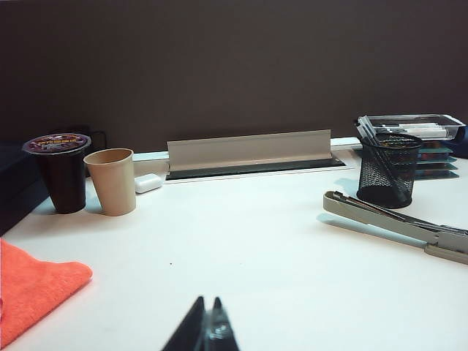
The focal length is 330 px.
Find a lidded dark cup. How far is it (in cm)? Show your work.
Position in the image: (61, 172)
Opposite edges: (57, 134), (57, 211)
Size in pixels = 211 − 134 = 77 px
True size ≈ 12.6 cm
Depth = focal length × true size ÷ size in pixels = 330 × 12.6 ÷ 77 = 54.0 cm
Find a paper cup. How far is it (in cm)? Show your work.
Position in the image: (111, 180)
Opposite edges: (108, 149), (111, 216)
Size in pixels = √((111 − 108)² + (216 − 149)²) = 67 px
True size ≈ 10.8 cm
Depth = focal length × true size ÷ size in pixels = 330 × 10.8 ÷ 67 = 53.2 cm
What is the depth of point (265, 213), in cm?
51.6
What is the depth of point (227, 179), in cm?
65.2
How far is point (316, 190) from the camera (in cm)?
58.4
